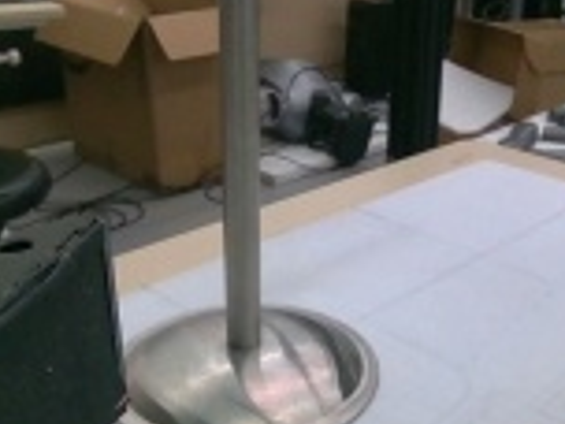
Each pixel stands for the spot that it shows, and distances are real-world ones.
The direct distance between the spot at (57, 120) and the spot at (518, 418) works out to 2689 mm.
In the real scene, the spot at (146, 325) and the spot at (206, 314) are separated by 37 mm, point to point.
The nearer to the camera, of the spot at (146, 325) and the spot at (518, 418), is the spot at (518, 418).
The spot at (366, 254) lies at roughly 598 mm from the camera.
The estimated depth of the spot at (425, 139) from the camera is 1642 mm.
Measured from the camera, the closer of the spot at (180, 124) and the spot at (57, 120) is the spot at (180, 124).
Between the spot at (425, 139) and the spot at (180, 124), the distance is 1029 mm.
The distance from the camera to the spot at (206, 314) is 501 mm.
